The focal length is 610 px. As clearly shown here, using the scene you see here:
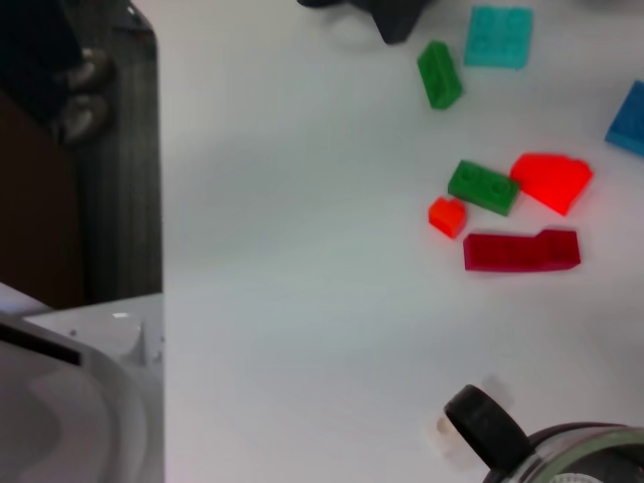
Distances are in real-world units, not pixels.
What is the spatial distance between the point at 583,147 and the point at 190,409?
9.07 inches

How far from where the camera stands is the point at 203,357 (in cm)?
30.3

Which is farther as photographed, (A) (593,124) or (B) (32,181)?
(B) (32,181)

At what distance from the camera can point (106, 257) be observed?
1.231 meters

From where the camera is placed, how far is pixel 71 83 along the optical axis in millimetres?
1360

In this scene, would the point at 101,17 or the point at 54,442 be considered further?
the point at 101,17

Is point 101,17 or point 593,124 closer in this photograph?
point 593,124

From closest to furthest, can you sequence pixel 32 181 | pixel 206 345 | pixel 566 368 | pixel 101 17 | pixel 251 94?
pixel 566 368 < pixel 206 345 < pixel 251 94 < pixel 32 181 < pixel 101 17

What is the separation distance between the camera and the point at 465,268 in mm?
290

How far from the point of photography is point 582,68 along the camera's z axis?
12.51 inches

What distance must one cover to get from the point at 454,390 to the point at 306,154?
0.480 ft

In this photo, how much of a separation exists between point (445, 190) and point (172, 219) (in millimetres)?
148

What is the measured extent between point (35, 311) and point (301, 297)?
87.4 centimetres

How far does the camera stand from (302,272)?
1.016ft

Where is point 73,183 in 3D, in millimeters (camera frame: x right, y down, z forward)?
(-531, -127, 1283)

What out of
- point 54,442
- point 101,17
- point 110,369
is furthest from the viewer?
point 101,17

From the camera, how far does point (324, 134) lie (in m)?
0.335

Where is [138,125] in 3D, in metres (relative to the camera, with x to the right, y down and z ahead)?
(-0.415, -0.260, 1.338)

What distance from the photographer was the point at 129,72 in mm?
1394

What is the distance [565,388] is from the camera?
10.51 inches

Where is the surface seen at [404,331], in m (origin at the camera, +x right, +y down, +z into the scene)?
(0.036, 0.041, 0.289)

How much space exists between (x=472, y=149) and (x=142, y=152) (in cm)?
111.1

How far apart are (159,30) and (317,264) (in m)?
0.190
